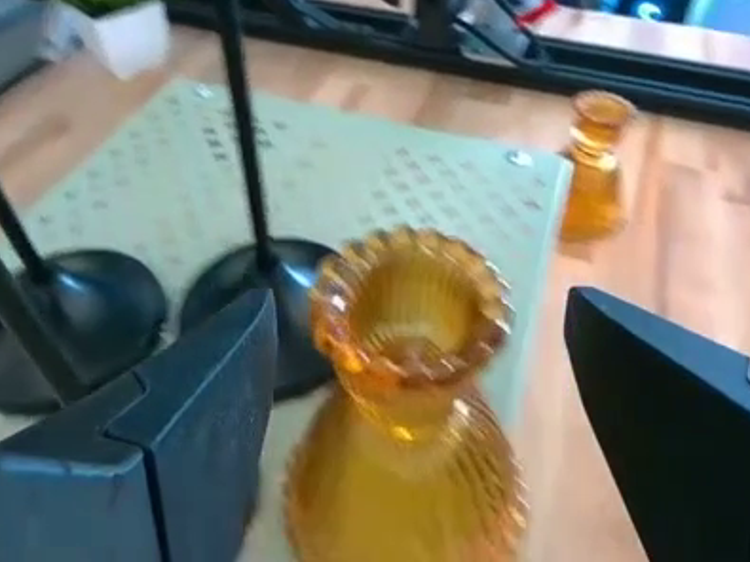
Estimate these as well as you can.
Question: Are my finger tips less than 30 millimetres off from the amber holder seen at column 399, row 382? Answer yes or no.
Answer: Yes

